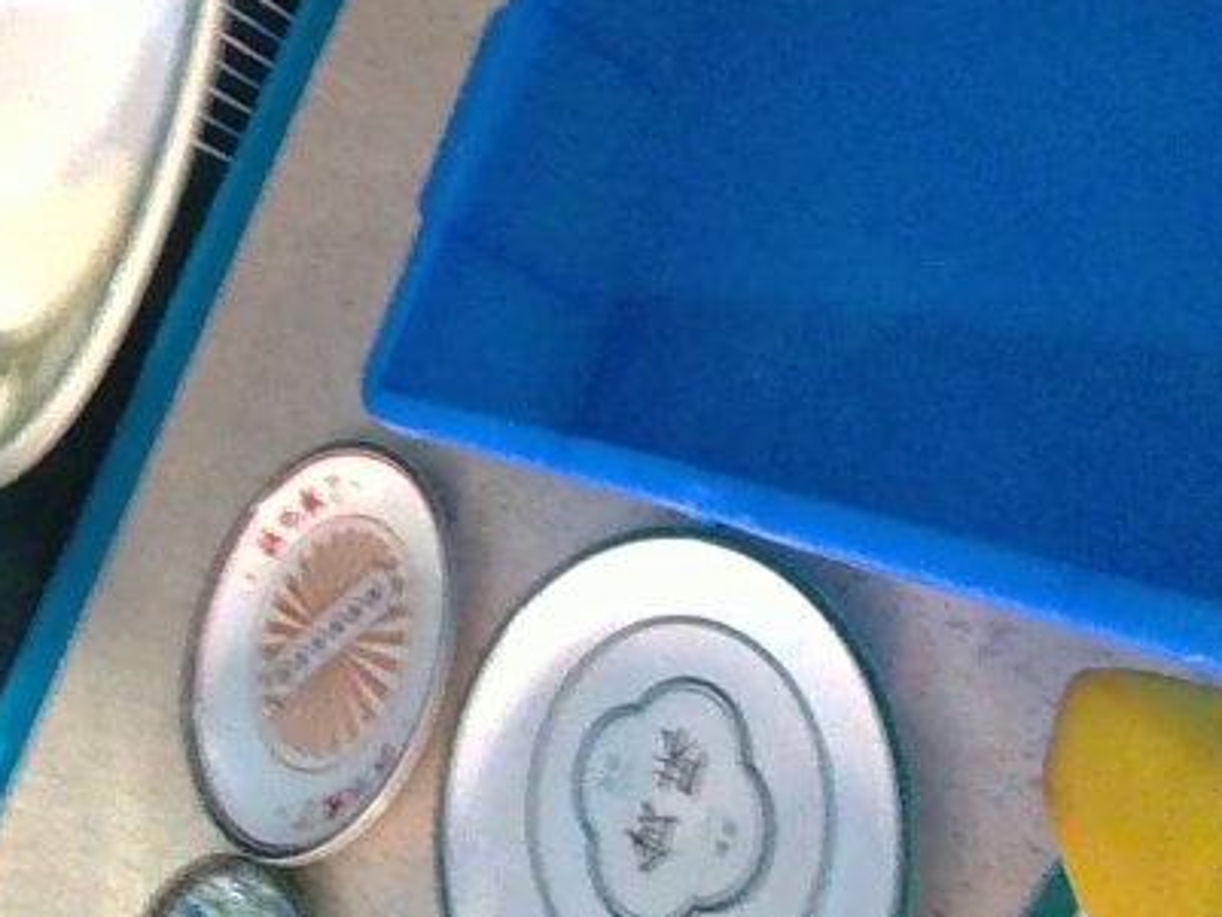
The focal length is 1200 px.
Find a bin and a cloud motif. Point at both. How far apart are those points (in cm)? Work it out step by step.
Bin: at (927, 196), depth ≈ 39.7 cm
Cloud motif: at (671, 796), depth ≈ 38.1 cm
Difference across the image ≈ 21.3 cm
Depth difference = 39.7 - 38.1 = 1.6 cm
Straight-line distance = √(difference across the image² + depth difference²) = √(21.3² + 1.6²) = 21.4 cm
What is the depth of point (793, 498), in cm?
28.4
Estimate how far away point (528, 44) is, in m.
0.450
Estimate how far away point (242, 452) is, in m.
0.649
